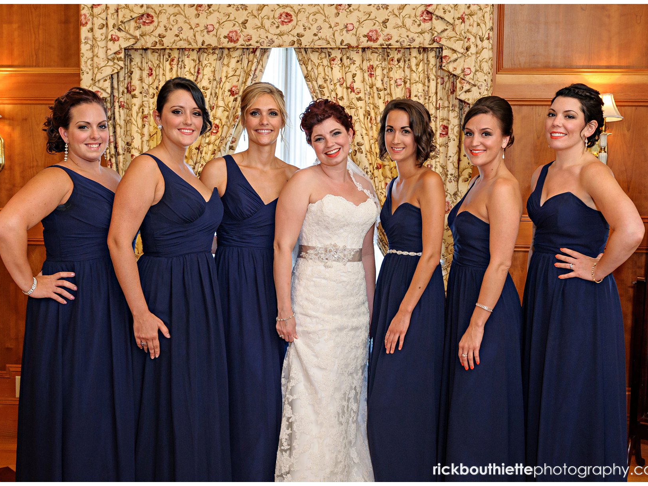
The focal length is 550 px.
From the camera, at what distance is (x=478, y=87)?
354 centimetres

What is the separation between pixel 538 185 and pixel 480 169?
10.5 inches

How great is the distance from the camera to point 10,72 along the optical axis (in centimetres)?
379

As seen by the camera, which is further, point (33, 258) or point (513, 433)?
point (33, 258)

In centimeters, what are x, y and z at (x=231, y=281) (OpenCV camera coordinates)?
(-43, 18, 256)

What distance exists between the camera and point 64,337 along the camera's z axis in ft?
7.51

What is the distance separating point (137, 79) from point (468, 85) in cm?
223

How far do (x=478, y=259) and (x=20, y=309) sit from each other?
3247mm

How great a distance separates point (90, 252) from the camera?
2.33 metres

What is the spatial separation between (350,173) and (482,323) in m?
0.94

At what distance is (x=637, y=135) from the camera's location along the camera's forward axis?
12.0 ft

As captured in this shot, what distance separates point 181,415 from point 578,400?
1.68 m

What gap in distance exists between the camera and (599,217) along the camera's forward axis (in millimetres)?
2345

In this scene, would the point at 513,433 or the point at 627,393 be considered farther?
the point at 627,393

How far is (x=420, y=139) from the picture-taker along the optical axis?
2522 millimetres

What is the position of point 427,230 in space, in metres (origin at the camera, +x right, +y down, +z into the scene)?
(0.46, -0.06, 2.43)

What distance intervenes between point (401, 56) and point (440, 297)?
1887mm

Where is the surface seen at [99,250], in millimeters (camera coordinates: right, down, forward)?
(-972, 31, 2353)

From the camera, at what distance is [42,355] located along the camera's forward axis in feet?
7.41

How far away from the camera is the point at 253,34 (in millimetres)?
3610

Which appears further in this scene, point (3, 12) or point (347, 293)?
point (3, 12)
